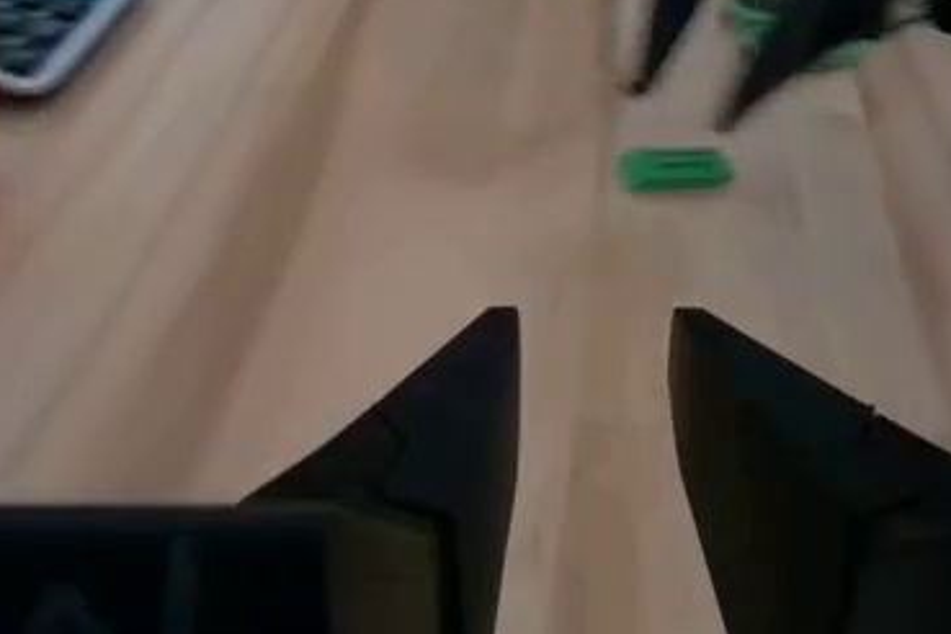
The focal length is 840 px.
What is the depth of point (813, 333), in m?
0.325
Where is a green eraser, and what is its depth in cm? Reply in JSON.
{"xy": [658, 168], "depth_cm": 37.4}
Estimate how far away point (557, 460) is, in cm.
26.8
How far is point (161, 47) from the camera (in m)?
0.392
